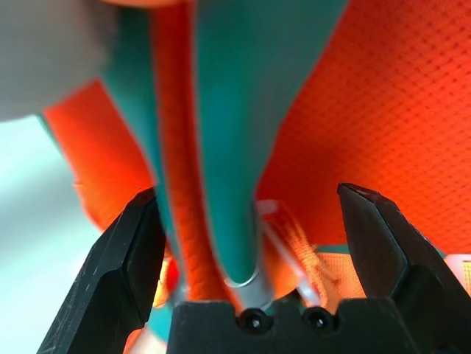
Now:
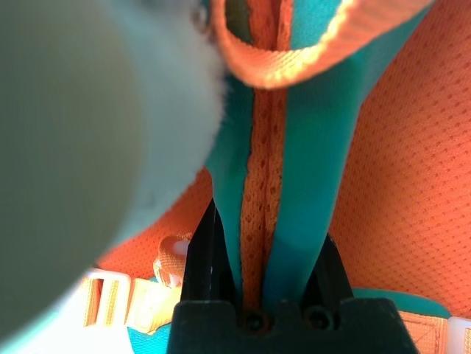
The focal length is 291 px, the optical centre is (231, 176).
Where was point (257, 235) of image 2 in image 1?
moved
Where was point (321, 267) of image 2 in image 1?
moved
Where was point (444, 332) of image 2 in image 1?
out of view
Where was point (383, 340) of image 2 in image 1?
on the gripper
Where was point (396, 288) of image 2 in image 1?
out of view
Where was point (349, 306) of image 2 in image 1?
on the gripper
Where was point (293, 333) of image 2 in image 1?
on the gripper
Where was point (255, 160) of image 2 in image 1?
moved
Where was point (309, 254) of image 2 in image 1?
moved
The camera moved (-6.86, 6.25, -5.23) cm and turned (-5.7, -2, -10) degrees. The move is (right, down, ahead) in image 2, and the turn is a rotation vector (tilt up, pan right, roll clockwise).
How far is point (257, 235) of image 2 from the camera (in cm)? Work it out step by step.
Same point in image 1: it moved, so can't triangulate
Depth by eye ≈ 7.3 cm
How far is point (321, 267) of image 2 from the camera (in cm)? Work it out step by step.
Same point in image 1: it moved, so can't triangulate
Depth by eye ≈ 7.7 cm
